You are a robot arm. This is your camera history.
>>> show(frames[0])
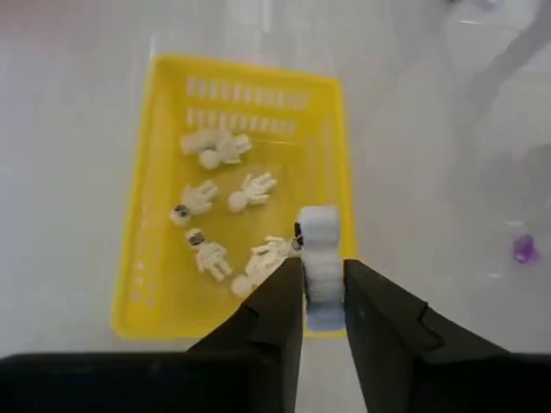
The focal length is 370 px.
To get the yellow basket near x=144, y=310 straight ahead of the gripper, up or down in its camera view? down
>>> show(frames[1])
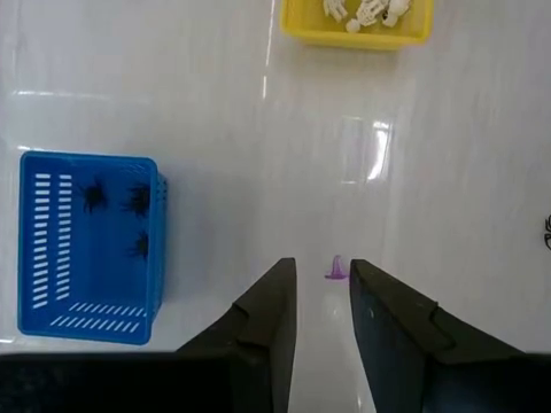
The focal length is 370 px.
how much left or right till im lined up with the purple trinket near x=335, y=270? right by 3.1 centimetres
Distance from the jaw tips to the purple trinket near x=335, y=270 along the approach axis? 21.0 centimetres
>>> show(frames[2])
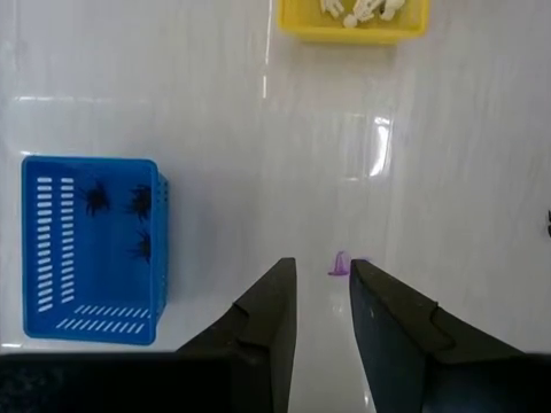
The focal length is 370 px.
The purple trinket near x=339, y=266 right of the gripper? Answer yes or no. yes
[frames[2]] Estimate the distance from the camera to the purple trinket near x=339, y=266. 34.6 centimetres
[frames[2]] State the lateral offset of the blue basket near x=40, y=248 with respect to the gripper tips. left by 22.5 centimetres
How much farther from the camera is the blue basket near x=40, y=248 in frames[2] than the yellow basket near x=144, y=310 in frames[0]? 14.0 centimetres
